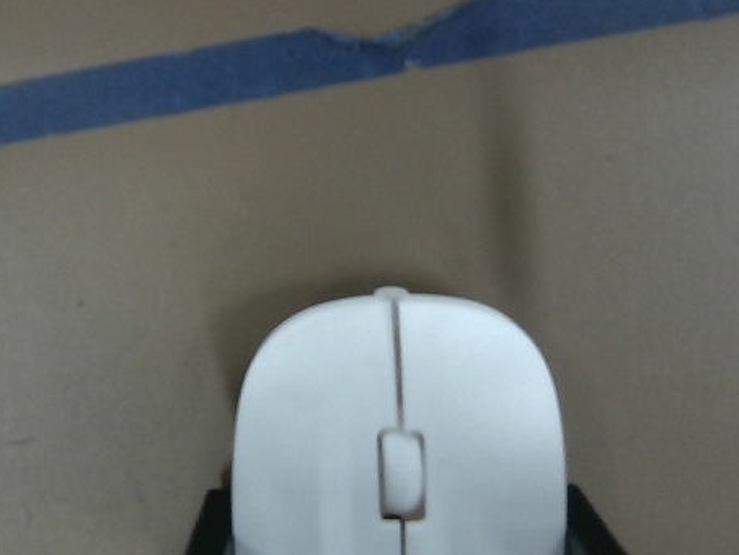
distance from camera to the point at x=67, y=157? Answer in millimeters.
The point at x=67, y=157 sits about 129 millimeters away.
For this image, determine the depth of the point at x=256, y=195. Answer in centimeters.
The point at x=256, y=195 sits about 13.3 centimeters away.
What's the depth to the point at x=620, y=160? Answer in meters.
Maybe 0.136 meters.
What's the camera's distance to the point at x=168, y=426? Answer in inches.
It's roughly 5.8 inches from the lens.
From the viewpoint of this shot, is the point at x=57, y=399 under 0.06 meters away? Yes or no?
No
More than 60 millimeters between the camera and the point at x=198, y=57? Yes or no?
Yes
